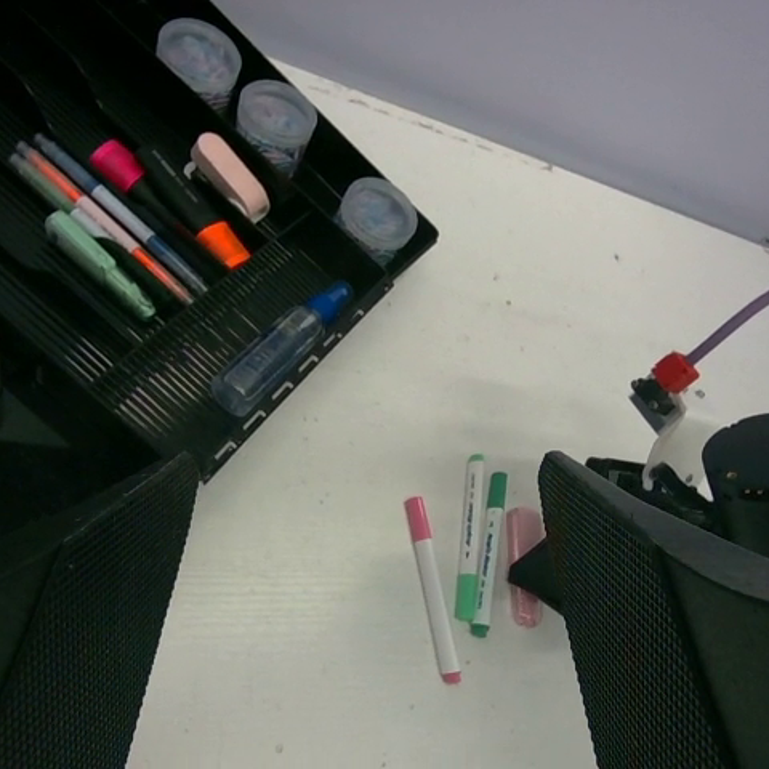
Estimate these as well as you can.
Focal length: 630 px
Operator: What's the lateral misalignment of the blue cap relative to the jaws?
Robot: Left 3.6 centimetres
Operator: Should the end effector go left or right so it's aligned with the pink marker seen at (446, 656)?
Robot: Right
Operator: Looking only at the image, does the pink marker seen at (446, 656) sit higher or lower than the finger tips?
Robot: Lower
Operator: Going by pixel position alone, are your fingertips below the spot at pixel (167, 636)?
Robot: No
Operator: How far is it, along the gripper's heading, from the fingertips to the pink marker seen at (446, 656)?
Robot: 5.8 centimetres
